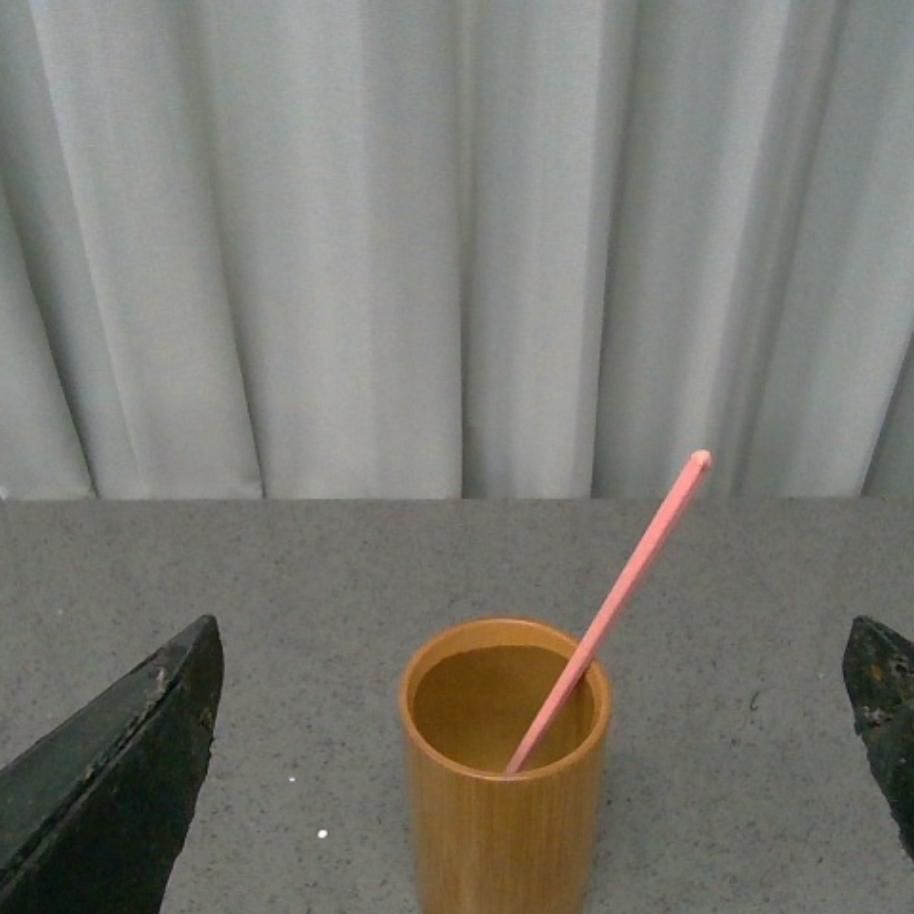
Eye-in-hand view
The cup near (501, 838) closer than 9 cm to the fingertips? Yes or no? No
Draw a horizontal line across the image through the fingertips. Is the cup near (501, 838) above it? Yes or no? No
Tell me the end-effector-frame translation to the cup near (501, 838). Right by 0.9 cm, down by 18.9 cm, forward by 9.7 cm
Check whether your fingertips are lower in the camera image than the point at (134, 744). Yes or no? No
